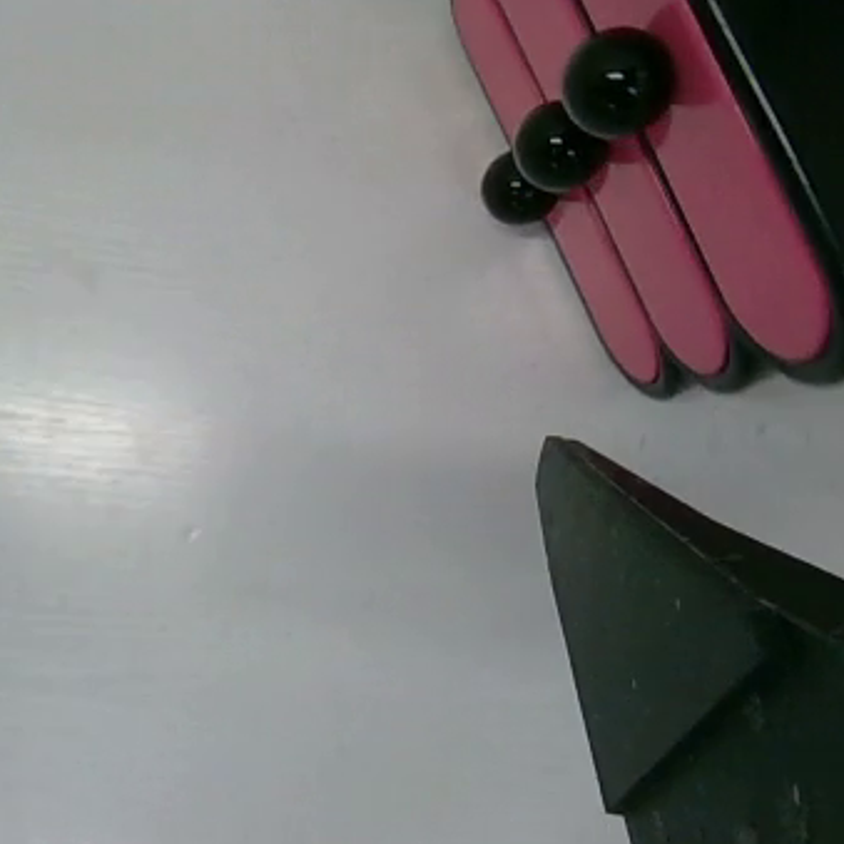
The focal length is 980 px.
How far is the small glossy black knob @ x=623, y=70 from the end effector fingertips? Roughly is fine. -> 7 in
